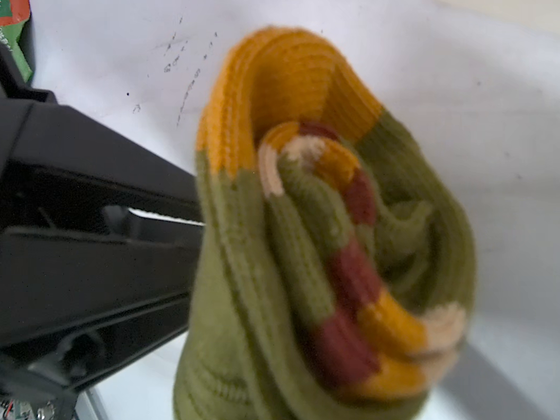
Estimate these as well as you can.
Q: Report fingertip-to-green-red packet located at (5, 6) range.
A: 38.5 centimeters.
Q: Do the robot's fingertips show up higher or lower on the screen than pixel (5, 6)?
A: Lower.
